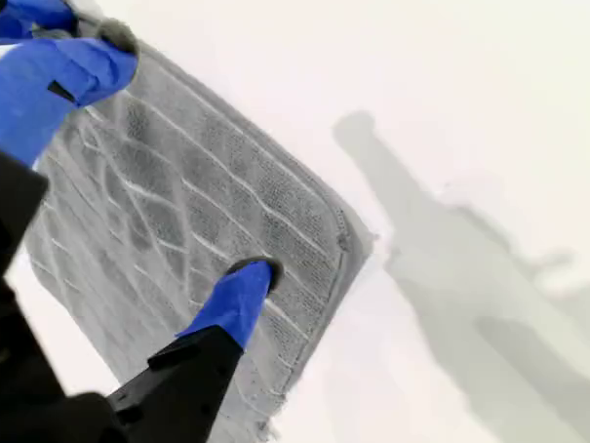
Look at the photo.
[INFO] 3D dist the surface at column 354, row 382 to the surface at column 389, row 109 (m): 0.140
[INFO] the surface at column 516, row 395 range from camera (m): 0.181
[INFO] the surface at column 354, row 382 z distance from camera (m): 0.232
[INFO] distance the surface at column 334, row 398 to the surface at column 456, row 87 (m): 0.172
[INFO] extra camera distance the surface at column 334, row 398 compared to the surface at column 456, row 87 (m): 0.079
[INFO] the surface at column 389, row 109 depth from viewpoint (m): 0.182
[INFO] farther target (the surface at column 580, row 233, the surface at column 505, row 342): surface at column 505, row 342
